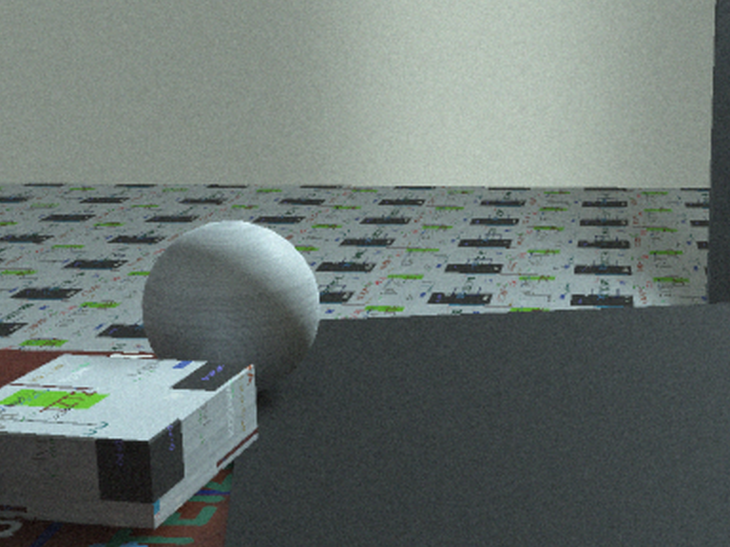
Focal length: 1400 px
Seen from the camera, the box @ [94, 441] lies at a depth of 41.6 cm.
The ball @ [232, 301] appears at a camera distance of 50.9 cm.
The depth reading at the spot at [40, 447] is 42.2 cm.
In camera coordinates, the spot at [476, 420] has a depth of 50.5 cm.
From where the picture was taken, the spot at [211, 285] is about 51.1 cm away.
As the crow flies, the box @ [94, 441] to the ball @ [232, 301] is 10.6 cm.
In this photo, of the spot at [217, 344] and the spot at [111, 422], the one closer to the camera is the spot at [111, 422].
